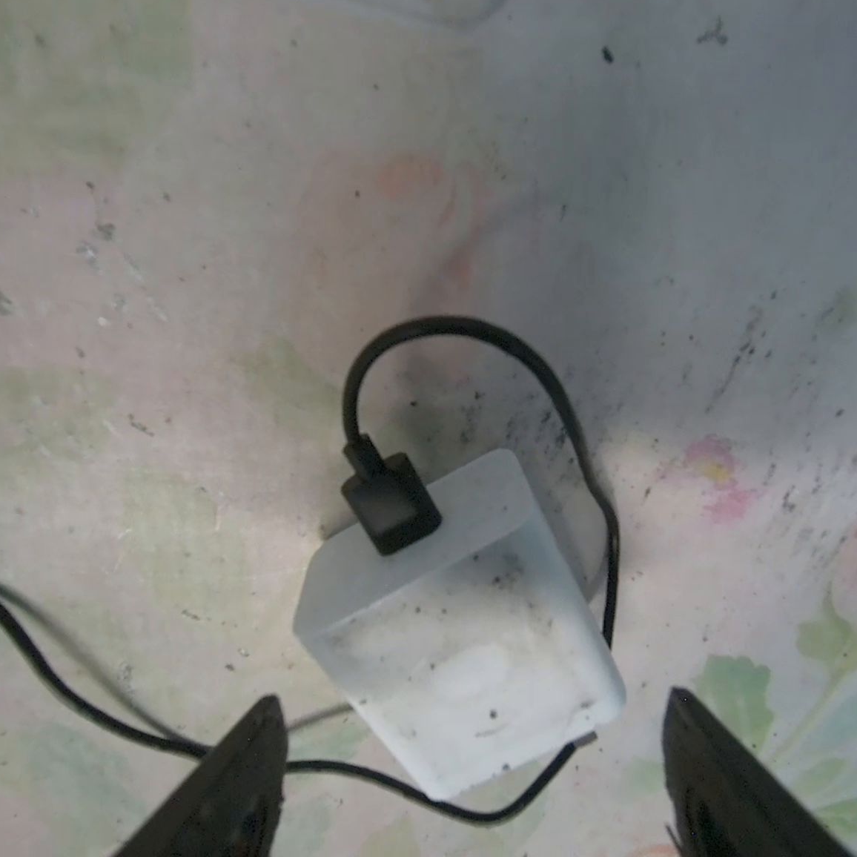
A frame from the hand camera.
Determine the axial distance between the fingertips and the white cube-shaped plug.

0.4 inches.

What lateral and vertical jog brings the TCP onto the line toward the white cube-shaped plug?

Left by 0.1 inches and up by 0.3 inches.

